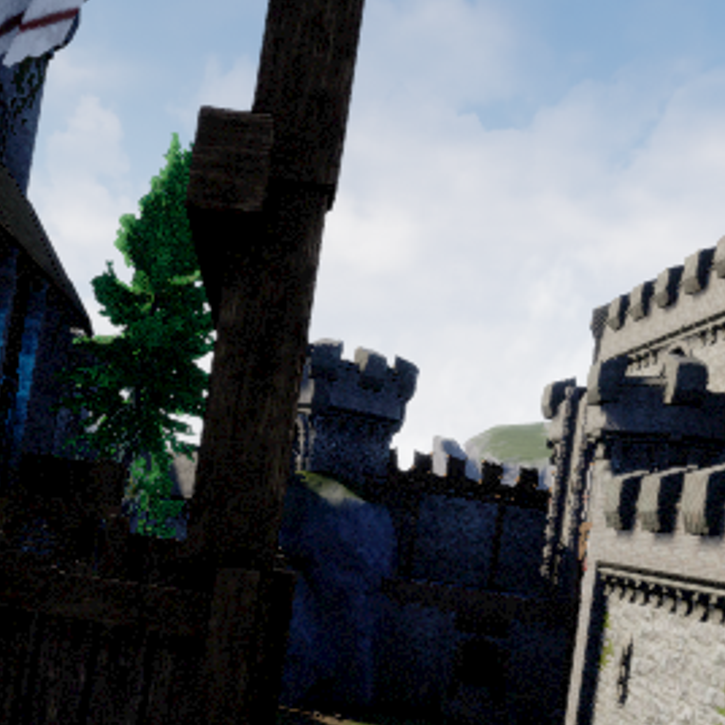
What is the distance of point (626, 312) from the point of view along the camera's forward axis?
5442cm

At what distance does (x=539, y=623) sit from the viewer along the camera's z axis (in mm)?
42578

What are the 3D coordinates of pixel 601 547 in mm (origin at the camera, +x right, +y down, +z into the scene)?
(9001, 7320, 35025)

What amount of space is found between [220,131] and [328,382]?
141ft

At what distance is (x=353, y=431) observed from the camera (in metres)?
47.4

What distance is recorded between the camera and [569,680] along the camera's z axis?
38.9 metres

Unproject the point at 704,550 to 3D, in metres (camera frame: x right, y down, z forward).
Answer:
(9.97, 5.77, 27.63)

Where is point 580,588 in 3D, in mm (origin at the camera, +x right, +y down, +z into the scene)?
(9357, 10118, 39593)

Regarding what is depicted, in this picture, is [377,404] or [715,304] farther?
[377,404]

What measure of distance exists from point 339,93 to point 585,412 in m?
43.7

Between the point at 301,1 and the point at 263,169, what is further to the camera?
the point at 301,1

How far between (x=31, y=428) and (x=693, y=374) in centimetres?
2921

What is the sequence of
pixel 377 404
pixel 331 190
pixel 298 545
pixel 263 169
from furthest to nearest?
pixel 377 404, pixel 298 545, pixel 331 190, pixel 263 169

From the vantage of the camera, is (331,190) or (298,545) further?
(298,545)

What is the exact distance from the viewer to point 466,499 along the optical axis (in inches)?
1971

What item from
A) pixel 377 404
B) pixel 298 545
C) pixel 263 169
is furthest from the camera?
pixel 377 404

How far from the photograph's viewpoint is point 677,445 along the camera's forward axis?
41254mm

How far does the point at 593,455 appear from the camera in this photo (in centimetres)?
4492

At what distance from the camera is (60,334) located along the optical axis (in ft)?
87.3

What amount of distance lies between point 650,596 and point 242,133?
31564 mm

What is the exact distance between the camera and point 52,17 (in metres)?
5.85

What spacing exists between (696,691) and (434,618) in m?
16.2

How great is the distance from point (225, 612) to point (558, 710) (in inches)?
1561
